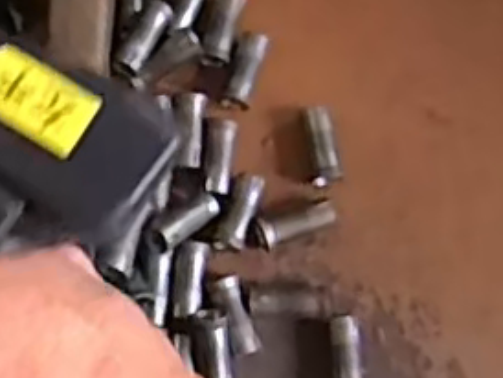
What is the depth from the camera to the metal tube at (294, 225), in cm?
35.3
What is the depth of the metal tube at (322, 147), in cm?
35.8
